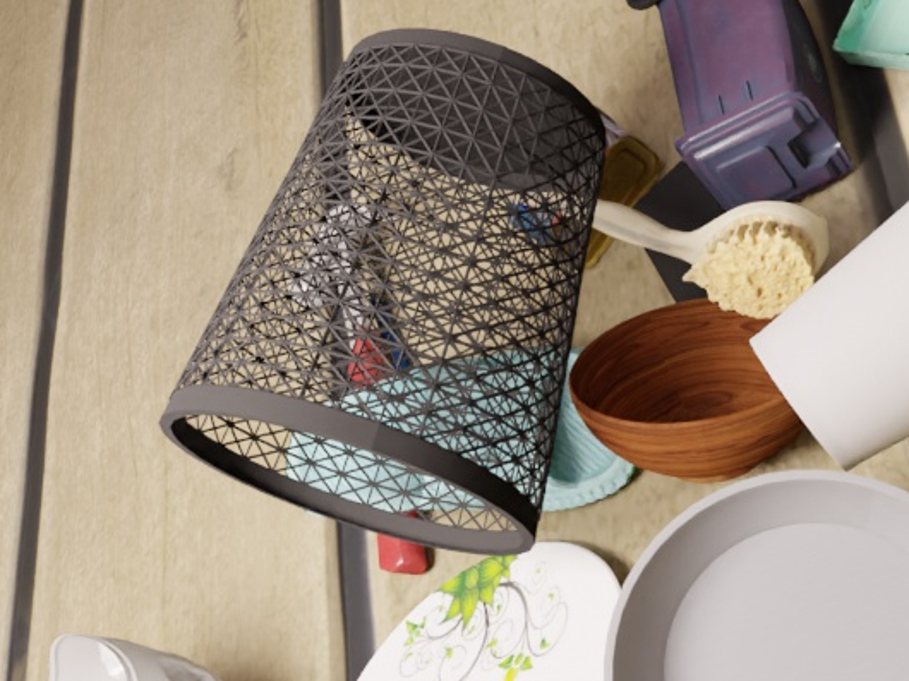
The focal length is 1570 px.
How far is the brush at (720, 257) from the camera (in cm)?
96.1
